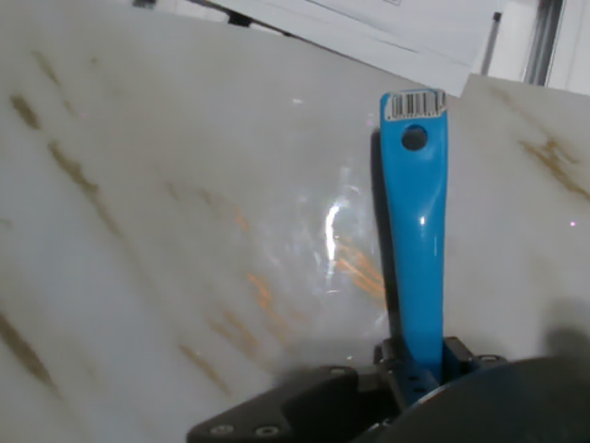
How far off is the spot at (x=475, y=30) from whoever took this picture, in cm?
25.1 cm
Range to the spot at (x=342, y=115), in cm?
24.9 cm
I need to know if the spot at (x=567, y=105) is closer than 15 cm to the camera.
No
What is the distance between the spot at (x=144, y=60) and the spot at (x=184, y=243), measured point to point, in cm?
8.5 cm
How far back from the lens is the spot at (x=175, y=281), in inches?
9.4 in
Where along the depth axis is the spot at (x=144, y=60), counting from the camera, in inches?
10.1 in
